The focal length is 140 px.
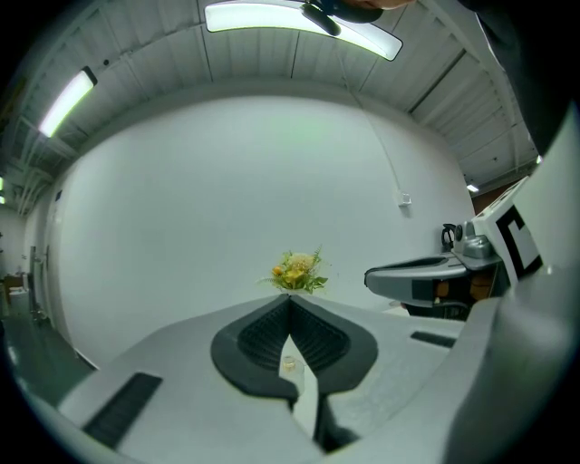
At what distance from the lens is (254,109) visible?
69.2cm

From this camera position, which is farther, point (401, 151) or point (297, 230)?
point (401, 151)

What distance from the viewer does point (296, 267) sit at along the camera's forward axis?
0.343 m

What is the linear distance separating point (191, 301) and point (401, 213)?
1.196m

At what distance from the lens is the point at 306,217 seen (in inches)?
24.02

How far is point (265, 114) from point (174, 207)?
0.745 metres

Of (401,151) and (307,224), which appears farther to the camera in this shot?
(401,151)

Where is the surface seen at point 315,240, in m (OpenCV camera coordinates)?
(0.112, 0.044, 0.598)

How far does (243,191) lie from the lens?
591mm

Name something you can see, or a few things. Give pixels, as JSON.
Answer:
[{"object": "bottle", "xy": [288, 364]}]

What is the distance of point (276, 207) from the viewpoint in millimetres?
600

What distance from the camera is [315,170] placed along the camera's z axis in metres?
0.660

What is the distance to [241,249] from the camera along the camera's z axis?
0.551m

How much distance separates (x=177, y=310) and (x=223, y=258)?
345 millimetres

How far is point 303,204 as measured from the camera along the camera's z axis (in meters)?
0.619

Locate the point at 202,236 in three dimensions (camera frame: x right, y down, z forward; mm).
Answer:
(-382, 27, 535)

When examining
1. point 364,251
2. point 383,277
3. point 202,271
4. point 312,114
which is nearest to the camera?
point 383,277

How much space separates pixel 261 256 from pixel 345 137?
870 mm
